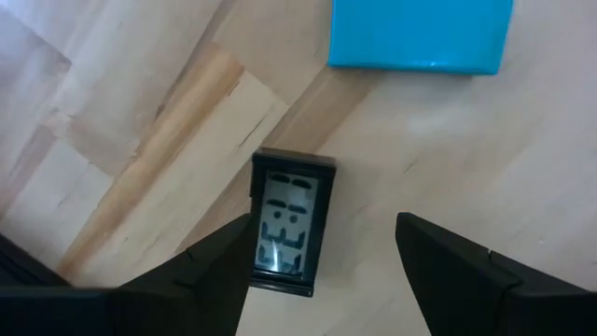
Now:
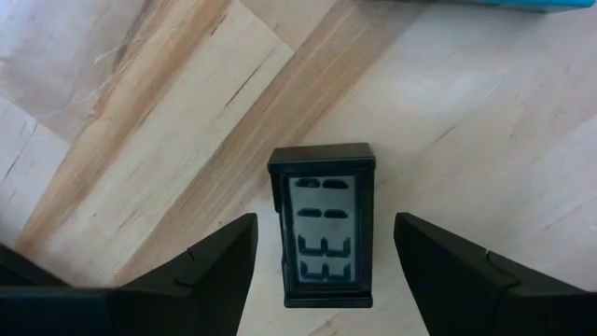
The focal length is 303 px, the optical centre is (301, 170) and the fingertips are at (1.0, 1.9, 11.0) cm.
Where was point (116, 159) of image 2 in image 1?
[149, 191]
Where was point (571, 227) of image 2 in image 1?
[526, 240]
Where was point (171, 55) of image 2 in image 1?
[197, 111]
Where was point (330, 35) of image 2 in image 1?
[316, 95]
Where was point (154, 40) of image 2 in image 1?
[184, 100]
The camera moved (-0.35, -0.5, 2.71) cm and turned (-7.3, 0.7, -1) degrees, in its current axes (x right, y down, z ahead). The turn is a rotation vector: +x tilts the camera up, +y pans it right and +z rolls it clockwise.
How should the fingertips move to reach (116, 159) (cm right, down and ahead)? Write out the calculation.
In image 1: (149, 191)
Lens distortion: small
Corrected for the turn = (149, 191) rotated by (7.3, -0.7, 1) degrees = (144, 150)
Disparity in x = 144 - 116 = 28 px
Pixels from centre = 144 - 301 = -157 px
Depth = (focal length * move right - pixels from centre * move ahead) / disparity = (303 * (-0.35) - (-157) * 2.71) / 28 = (-106.05 - (-425.47)) / 28 = 319.42 / 28 = 11.4 cm
Right of the camera = (x - centre x) * depth / focal length = (116 - 301) * 11.4 / 303 = -7.0 cm
Down from the camera = (y - centre y) * depth / focal length = (159 - 170) * 11.4 / 303 = -0.4 cm
Offset = (right, down, depth) - fingertips = (-7.0, -0.4, 11.4) - (1.0, 1.9, 11.0) = (-8.0, -2.3, 0.4) cm
If I closed now, would that point be between the fingertips? no
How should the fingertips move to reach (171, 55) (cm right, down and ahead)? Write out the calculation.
In image 1: (197, 111)
Lens distortion: small
Corrected for the turn = (197, 111) rotated by (7.3, -0.7, 1) degrees = (191, 67)
Disparity in x = 191 - 171 = 20 px
Pixels from centre = 191 - 301 = -110 px
Depth = (focal length * move right - pixels from centre * move ahead) / disparity = (303 * (-0.35) - (-110) * 2.71) / 20 = (-106.05 - (-298.1)) / 20 = 192.05 / 20 = 9.6 cm
Right of the camera = (x - centre x) * depth / focal length = (171 - 301) * 9.6 / 303 = -4.1 cm
Down from the camera = (y - centre y) * depth / focal length = (55 - 170) * 9.6 / 303 = -3.6 cm
Offset = (right, down, depth) - fingertips = (-4.1, -3.6, 9.6) - (1.0, 1.9, 11.0) = (-5.1, -5.5, -1.4) cm
If I closed now, would that point be between the fingertips? no
